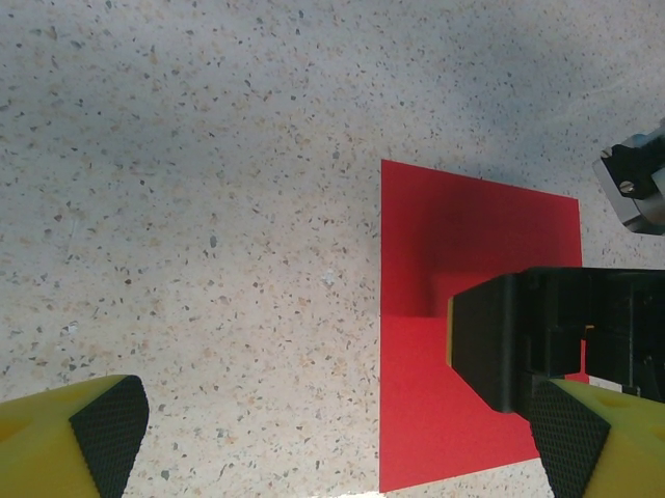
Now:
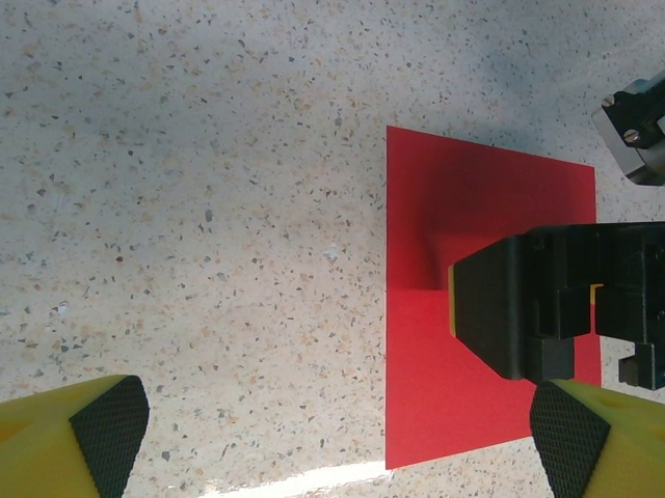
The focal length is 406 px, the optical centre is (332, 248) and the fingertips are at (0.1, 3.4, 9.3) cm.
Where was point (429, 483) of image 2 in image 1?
out of view
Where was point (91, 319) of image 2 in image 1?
[99, 338]
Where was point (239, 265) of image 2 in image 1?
[241, 288]
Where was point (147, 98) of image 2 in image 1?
[159, 132]
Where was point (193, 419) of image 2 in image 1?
[193, 438]
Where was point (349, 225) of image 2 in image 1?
[345, 252]
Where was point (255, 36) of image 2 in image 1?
[260, 77]
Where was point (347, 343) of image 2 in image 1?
[343, 366]
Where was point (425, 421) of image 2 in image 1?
[418, 444]
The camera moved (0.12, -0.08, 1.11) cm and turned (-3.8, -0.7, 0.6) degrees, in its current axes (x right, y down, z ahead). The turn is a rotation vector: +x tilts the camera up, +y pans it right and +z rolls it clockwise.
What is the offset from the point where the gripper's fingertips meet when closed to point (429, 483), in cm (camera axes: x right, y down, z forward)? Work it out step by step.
Match in image 1: out of view, so can't triangulate
Depth by eye ≈ 22.8 cm
Right of the camera ≈ 5.5 cm
Down from the camera ≈ 13.4 cm
From the fingertips = (right, down, depth) − fingertips = (5.5, 13.4, 22.8) − (0.1, 3.4, 9.3) = (5.4, 10.0, 13.5) cm
Between the fingers? no
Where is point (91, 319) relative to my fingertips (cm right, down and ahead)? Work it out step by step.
Match in image 1: (99, 338)
Lens distortion: small
Corrected for the turn = (99, 338) rotated by (3.8, 0.7, -0.6) degrees = (109, 312)
Parallax in x = 109 − 91 = 18 px
Pixels from centre = 109 − 332 = -223 px
Depth = (focal length × move right − pixels from centre × move ahead) ÷ parallax = (406 × 0.12 − (-223) × 1.11) ÷ 18 = (48.72 − (-247.53)) ÷ 18 = 296.25 ÷ 18 = 16.5 cm
Right of the camera = (x − centre x) × depth ÷ focal length = (91 − 332) × 16.5 ÷ 406 = -9.8 cm
Down from the camera = (y − centre y) × depth ÷ focal length = (319 − 248) × 16.5 ÷ 406 = 2.9 cm
From the fingertips = (right, down, depth) − fingertips = (-9.8, 2.9, 16.5) − (0.1, 3.4, 9.3) = (-9.9, -0.5, 7.2) cm
Between the fingers? no
